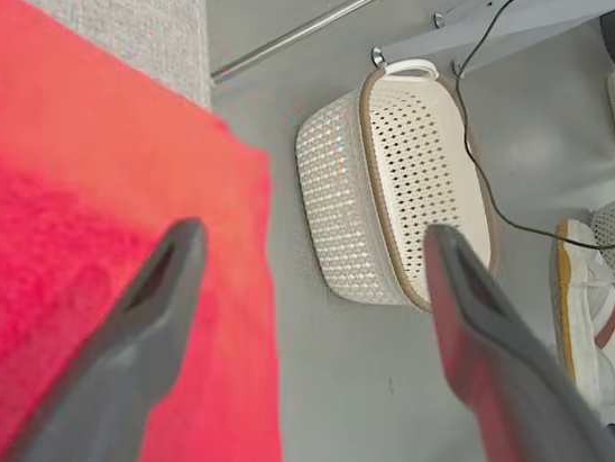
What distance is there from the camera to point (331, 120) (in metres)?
0.997

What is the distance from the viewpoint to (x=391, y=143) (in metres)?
1.025

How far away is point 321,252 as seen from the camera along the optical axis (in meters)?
1.036

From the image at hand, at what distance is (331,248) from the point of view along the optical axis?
1025 mm

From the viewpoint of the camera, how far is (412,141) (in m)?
1.039

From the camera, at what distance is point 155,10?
21.4cm

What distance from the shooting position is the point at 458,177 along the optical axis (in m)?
1.049
